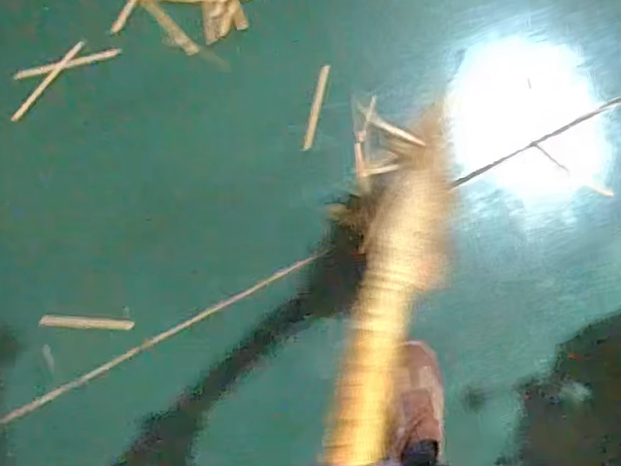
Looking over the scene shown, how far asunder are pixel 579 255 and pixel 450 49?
44.2cm

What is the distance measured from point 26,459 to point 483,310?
2.669 feet

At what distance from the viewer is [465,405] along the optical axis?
1.02 metres

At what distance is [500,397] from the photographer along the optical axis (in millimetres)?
1023

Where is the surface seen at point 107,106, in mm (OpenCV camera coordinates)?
(-336, -212, 976)

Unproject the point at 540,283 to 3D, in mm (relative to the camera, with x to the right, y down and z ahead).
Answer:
(425, 92, 1029)

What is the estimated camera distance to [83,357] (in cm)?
97.8

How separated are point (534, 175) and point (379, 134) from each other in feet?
0.97

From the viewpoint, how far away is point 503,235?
3.375 ft

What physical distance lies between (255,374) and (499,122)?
0.61 m

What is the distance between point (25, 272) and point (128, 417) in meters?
0.29

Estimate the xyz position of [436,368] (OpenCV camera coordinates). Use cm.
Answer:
(21.3, 22.9, 95.3)

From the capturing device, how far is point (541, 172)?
100.5 cm

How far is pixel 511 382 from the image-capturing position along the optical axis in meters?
1.03

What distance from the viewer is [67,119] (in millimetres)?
957

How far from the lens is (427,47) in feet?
3.20

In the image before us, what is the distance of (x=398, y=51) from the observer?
966 mm

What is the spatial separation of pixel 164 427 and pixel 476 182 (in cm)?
69.0
